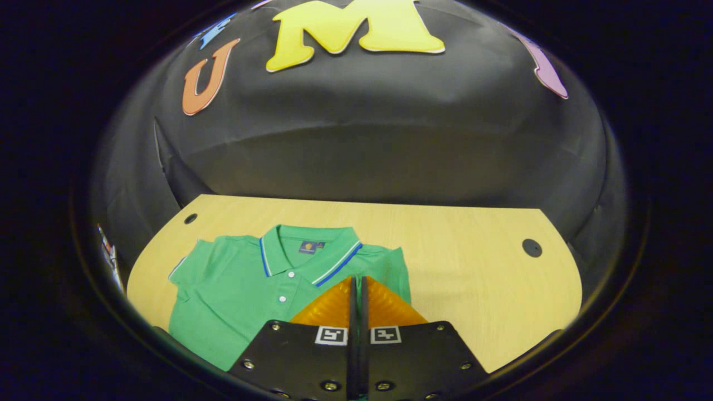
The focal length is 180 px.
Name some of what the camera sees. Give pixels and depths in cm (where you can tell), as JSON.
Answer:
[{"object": "green polo shirt", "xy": [240, 289], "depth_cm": 19.9}, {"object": "round black cable cap", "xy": [531, 248]}, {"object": "sleeve", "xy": [392, 273]}, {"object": "wooden table", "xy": [473, 278], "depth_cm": 20.2}]

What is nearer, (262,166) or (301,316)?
(301,316)

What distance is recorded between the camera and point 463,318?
153mm

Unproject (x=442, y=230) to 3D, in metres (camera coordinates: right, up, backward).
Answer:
(0.156, -0.052, -0.298)

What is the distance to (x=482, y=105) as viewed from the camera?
21.1 cm

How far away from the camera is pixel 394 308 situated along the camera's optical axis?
3.58 inches

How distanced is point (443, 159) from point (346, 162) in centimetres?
19.1

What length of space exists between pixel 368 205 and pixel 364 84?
278 mm

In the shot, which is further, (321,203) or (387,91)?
(321,203)

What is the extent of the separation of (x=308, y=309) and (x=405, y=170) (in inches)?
12.37

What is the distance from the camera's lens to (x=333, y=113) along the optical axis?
285 mm

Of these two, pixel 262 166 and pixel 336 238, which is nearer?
pixel 336 238

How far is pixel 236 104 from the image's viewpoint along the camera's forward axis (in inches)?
11.33

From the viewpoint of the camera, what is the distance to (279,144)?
0.343 meters

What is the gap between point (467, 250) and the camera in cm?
24.9

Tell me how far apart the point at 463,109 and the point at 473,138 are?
0.064 metres

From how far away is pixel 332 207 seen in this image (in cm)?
38.8

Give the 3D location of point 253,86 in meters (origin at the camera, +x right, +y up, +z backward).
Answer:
(-0.236, 0.306, -0.258)
